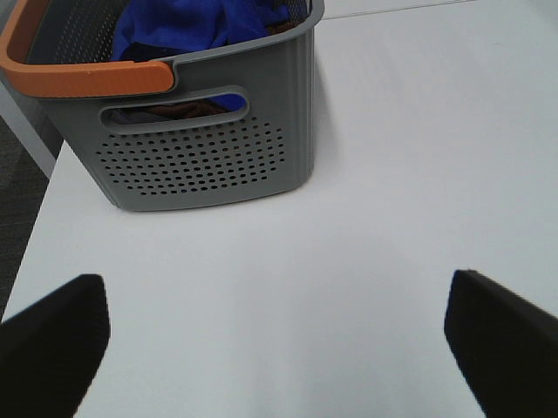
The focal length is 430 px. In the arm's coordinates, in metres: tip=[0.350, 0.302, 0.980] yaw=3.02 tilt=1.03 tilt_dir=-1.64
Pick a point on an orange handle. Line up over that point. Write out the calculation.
Orange handle: pixel (83, 77)
Spot straight below the gripper: below the image
Offset right in the image ≈ -0.145 m
Offset up in the image ≈ 0.208 m
Image right, in the arm's axes = (cos(yaw), sin(yaw)) = (cos(3.02), sin(3.02)) = (-0.993, 0.121)
Image up, in the arm's axes = (-sin(yaw), cos(yaw)) = (-0.121, -0.993)
Move = offset right × image right + offset up × image up = -0.145 × (-0.993, 0.121) + 0.208 × (-0.121, -0.993) = (0.119, -0.224) m
New position = tip + move = (0.350, 0.302) + (0.119, -0.224) = (0.469, 0.078) m
Distance to move = √(0.119² + (-0.224)²) = 0.254 m
Lined up already (within 0.02 m)? 0.254 ≥ 0.02, so no
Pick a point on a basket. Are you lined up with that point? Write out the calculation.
Basket: pixel (210, 160)
Spot straight below the gripper: below the image
Offset right in the image ≈ -0.076 m
Offset up in the image ≈ 0.222 m
Image right, in the arm's axes = (cos(yaw), sin(yaw)) = (cos(3.02), sin(3.02)) = (-0.993, 0.121)
Image up, in the arm's axes = (-sin(yaw), cos(yaw)) = (-0.121, -0.993)
Move = offset right × image right + offset up × image up = -0.076 × (-0.993, 0.121) + 0.222 × (-0.121, -0.993) = (0.049, -0.230) m
New position = tip + move = (0.350, 0.302) + (0.049, -0.230) = (0.399, 0.072) m
Distance to move = √(0.049² + (-0.230)²) = 0.235 m
Lined up (within 0.02 m)? 0.235 ≥ 0.02, so no
